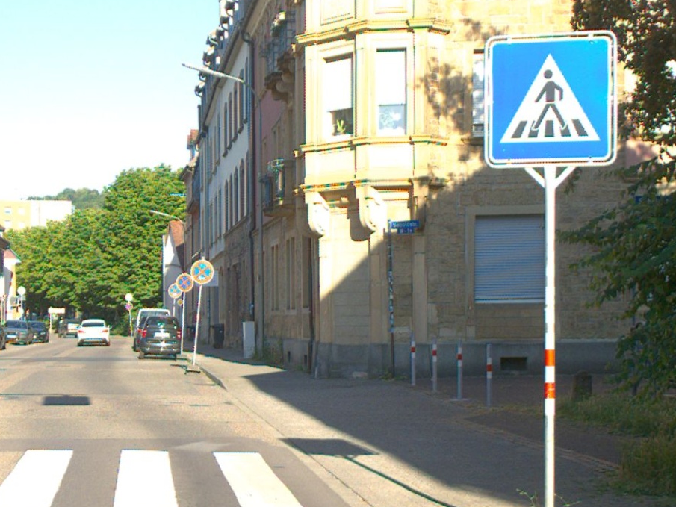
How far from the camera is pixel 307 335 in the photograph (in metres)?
30.3

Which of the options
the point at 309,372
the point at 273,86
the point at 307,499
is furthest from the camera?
the point at 273,86

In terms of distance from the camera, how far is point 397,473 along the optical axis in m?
11.7

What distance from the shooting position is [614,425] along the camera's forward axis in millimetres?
15194

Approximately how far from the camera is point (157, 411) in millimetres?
18714

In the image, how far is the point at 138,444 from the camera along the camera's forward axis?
13.5m

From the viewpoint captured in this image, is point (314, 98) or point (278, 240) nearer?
point (314, 98)

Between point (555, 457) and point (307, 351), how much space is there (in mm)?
17547

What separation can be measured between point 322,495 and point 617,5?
173 inches

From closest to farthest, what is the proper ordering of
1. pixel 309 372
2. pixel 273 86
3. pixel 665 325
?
1. pixel 665 325
2. pixel 309 372
3. pixel 273 86

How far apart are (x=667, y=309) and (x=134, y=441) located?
6559 mm

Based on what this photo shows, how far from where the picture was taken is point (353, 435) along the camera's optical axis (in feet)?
49.7

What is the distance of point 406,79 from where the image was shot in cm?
2608

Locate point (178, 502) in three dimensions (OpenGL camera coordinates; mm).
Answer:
(-1279, -1916, -9587)

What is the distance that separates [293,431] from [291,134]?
18425 millimetres

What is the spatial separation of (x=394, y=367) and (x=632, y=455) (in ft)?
50.1

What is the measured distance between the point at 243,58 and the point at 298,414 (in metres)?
28.3

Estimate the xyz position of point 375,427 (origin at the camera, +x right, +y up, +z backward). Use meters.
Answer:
(0.49, -2.19, -15.99)

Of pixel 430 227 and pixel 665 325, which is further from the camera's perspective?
pixel 430 227

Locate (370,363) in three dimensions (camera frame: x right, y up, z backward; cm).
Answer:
(69, -226, -2626)

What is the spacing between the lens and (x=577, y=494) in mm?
10008

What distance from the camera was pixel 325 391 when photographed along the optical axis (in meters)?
22.7
